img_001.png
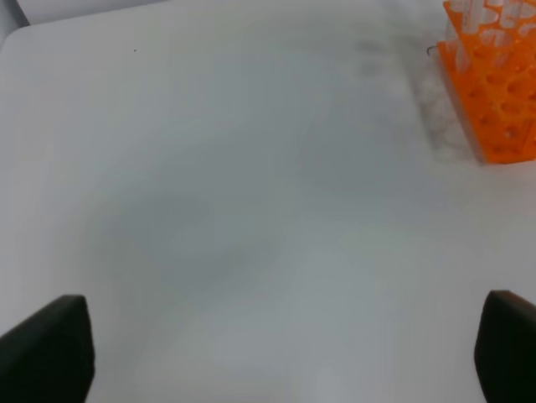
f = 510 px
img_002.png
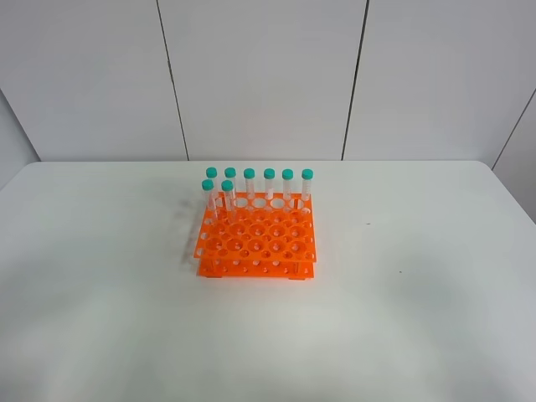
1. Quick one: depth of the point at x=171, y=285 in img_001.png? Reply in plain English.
The point at x=171, y=285 in img_001.png sits about 39.5 centimetres away.
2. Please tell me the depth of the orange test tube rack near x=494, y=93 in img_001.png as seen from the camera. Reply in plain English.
The orange test tube rack near x=494, y=93 in img_001.png sits about 39.9 centimetres away.
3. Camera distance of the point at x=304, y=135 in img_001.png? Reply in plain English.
Roughly 47.0 centimetres from the viewpoint.
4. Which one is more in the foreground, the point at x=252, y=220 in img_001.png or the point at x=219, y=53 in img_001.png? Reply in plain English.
The point at x=252, y=220 in img_001.png.
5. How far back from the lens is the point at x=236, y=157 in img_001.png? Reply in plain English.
It's roughly 46.3 centimetres from the lens.
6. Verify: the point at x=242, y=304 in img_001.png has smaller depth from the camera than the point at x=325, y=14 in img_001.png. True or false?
true
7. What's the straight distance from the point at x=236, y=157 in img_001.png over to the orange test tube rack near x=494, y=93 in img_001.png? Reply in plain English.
Around 21.9 centimetres, point to point.
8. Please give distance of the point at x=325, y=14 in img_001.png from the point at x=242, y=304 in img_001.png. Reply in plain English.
About 36.8 centimetres apart.
